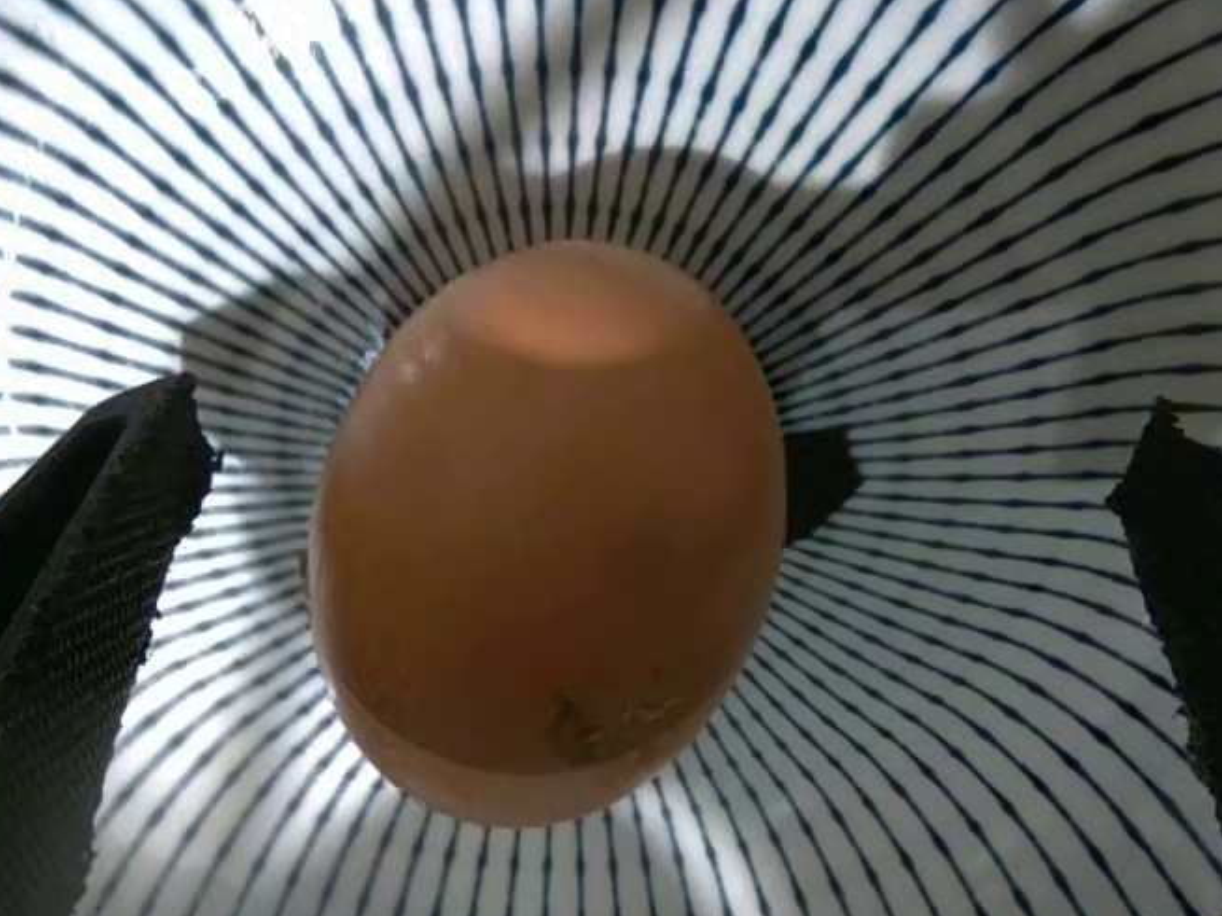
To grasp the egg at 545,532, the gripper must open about 4 cm.
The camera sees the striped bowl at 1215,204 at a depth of 11 cm.
